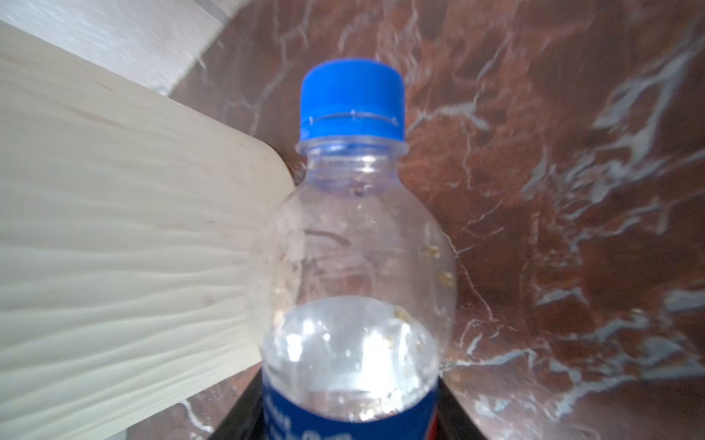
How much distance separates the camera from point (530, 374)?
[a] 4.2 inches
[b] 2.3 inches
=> [a] 4.2 inches
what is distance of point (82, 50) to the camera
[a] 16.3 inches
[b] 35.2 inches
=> [a] 16.3 inches
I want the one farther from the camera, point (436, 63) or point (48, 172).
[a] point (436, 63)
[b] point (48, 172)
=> [a] point (436, 63)
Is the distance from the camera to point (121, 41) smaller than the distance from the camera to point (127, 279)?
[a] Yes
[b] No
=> [b] No
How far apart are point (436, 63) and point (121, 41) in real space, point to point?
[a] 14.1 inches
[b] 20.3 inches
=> [b] 20.3 inches
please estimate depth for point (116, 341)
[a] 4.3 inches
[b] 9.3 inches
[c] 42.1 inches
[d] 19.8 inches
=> [a] 4.3 inches
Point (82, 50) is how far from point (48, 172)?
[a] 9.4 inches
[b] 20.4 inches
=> [b] 20.4 inches
